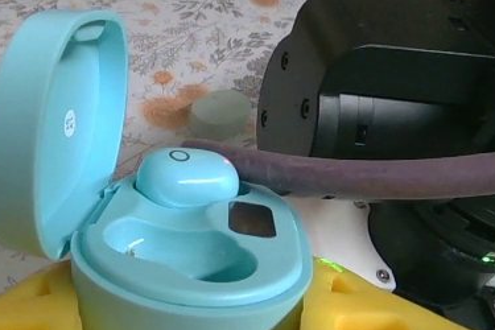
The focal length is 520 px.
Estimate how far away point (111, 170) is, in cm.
11.4
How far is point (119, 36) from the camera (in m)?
0.105
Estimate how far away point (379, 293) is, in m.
0.076
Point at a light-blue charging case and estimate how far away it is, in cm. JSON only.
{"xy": [192, 298], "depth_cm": 6.7}
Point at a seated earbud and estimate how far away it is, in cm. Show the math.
Pixel: (177, 177)
Opposite edges: (136, 177), (238, 177)
Apparent size = 238 - 136 = 102 px
Physical size ≈ 2.0 cm
Depth = focal length · physical size / apparent size = 520 · 2.0 / 102 = 10.2 cm
